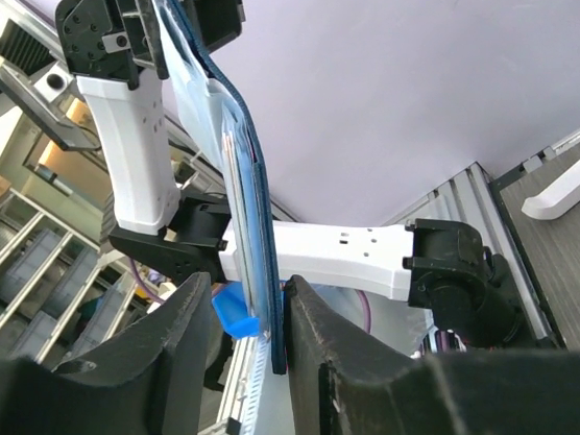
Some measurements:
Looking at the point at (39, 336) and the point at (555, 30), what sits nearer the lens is the point at (555, 30).
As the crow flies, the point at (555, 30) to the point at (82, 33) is 57.5 cm.
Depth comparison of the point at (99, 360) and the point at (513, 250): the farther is the point at (513, 250).
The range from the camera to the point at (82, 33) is 32.2 cm.
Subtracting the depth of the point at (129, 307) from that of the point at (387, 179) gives -312.5 cm.
